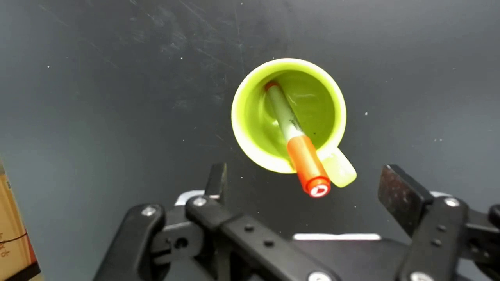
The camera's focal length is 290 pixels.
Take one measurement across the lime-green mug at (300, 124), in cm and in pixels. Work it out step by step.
Physical span: about 8.5 cm
Edges: (234, 135), (346, 117)
Apparent span = sqrt((346 - 234)^2 + (135 - 117)^2) = 113 px
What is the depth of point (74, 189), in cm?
38.6
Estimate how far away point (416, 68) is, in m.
0.28
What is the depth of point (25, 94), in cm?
37.7
